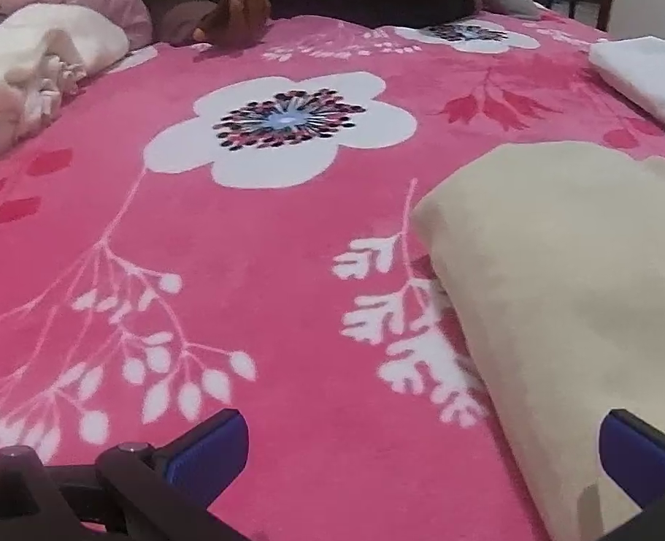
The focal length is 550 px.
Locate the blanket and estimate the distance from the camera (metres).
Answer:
(201, 262), 0.322 metres

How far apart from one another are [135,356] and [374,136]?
0.293 meters

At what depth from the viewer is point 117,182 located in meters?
0.418

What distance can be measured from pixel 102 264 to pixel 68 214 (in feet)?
0.287

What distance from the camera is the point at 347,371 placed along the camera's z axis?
0.808 feet

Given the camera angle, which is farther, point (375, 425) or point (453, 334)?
point (453, 334)

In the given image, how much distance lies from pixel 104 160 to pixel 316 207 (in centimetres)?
21.9

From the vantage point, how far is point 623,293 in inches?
7.70

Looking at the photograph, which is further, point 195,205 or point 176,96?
point 176,96

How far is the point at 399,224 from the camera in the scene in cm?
34.7

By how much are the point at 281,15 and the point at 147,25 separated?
0.229 meters

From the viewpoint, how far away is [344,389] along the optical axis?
0.238 m

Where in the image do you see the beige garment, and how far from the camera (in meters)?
[624, 284], 0.198 meters

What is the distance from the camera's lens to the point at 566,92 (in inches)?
23.01

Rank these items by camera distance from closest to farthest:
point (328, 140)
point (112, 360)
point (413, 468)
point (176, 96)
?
point (413, 468), point (112, 360), point (328, 140), point (176, 96)

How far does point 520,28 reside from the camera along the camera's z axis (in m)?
0.857

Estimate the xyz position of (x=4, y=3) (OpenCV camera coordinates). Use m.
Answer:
(-0.469, -0.360, 0.582)

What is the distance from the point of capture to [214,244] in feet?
1.107

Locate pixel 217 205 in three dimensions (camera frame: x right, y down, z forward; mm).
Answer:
(-82, -45, 379)
